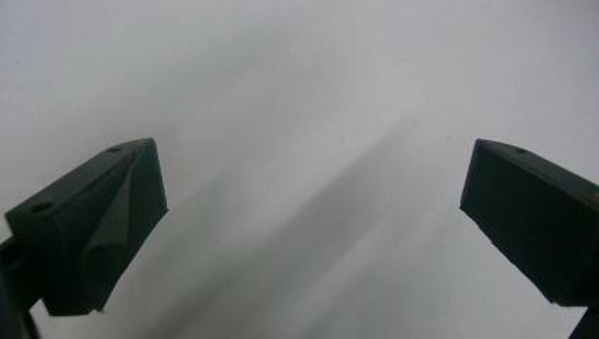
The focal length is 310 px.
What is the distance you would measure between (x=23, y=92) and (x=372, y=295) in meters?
0.162

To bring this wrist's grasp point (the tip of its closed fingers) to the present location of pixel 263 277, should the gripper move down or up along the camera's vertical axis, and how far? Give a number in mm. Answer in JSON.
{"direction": "down", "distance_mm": 48}

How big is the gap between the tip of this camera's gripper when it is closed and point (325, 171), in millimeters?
53

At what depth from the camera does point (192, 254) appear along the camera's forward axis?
0.113m

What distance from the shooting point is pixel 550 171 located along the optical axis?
0.075 meters

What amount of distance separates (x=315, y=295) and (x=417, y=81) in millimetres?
188

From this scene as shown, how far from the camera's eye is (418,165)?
7.89 inches

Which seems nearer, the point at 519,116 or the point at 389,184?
the point at 389,184

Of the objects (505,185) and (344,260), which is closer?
(505,185)

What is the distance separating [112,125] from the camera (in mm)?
117

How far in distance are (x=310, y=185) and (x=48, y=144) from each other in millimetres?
104

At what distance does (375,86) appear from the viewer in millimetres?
211

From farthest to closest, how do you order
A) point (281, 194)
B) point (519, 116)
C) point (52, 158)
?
point (519, 116) → point (281, 194) → point (52, 158)

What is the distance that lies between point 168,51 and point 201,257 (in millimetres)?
95

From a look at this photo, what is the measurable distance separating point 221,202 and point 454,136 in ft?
0.633

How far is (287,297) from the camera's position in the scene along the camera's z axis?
0.124 meters

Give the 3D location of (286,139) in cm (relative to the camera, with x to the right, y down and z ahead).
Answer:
(-0.7, -1.5, 15.5)

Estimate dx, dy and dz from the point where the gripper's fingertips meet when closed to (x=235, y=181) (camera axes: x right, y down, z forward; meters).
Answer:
(-0.033, 0.010, 0.025)

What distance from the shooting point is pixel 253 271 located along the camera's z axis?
12.1 cm

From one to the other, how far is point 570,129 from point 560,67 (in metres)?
0.076

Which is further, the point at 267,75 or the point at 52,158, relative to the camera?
the point at 267,75

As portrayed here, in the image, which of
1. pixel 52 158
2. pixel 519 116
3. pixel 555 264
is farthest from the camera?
pixel 519 116

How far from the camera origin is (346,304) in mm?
136

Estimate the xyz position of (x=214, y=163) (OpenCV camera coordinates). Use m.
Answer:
(-0.037, -0.003, 0.131)

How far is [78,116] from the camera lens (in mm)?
112

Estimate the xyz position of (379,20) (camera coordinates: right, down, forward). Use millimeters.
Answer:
(66, -123, 251)

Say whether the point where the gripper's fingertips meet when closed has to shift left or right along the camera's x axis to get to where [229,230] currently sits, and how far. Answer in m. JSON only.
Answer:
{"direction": "left", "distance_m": 0.033}
